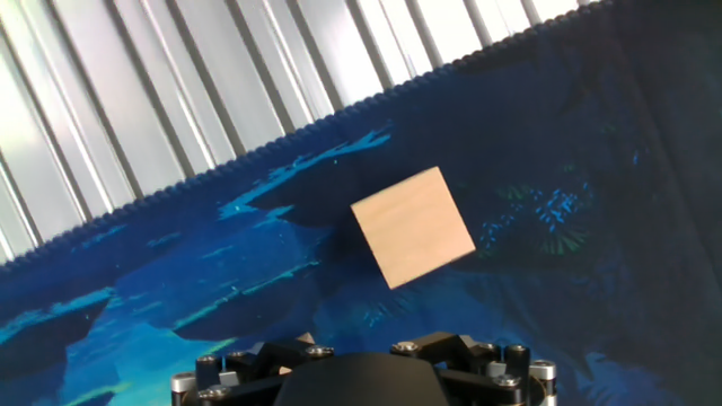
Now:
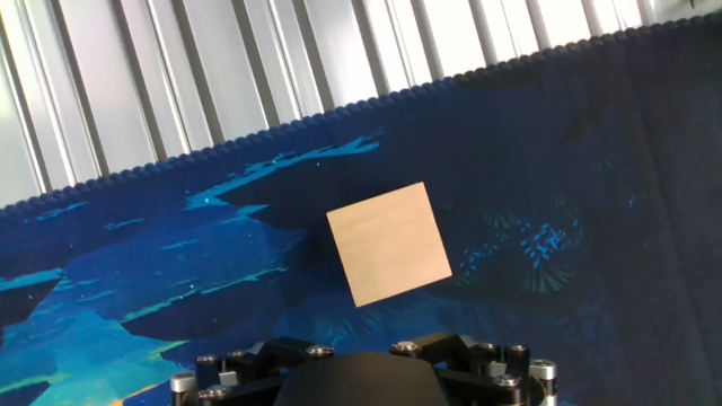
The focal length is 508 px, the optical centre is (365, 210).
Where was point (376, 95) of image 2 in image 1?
[381, 90]
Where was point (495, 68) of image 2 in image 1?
[491, 49]
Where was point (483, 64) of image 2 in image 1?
[479, 47]
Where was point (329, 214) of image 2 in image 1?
[354, 206]
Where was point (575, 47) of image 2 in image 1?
[565, 19]
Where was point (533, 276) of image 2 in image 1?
[550, 240]
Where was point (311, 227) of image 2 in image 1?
[336, 221]
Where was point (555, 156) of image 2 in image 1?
[558, 124]
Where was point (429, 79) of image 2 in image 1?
[429, 68]
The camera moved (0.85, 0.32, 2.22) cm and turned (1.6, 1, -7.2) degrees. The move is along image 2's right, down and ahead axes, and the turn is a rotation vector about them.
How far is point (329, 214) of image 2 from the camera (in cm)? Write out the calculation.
In image 1: (354, 206)
Lens distortion: small
Without the rotation = (354, 206) rotated by (-1.6, -1, 7.2) degrees = (345, 218)
Parallax in x = 345 - 329 = 16 px
Pixels from centre = 345 - 365 = -20 px
Depth = (focal length * move right - pixels from centre * move ahead) / parallax = (508 * 0.85 - (-20) * 2.22) / 16 = (431.8 - (-44.4)) / 16 = 476.2 / 16 = 29.8 cm
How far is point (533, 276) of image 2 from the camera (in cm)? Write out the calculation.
In image 1: (550, 240)
Lens distortion: small
Without the rotation = (550, 240) rotated by (-1.6, -1, 7.2) degrees = (534, 276)
Parallax in x = 534 - 533 = 1 px, too small to triangulate
Depth: about 36.8 cm
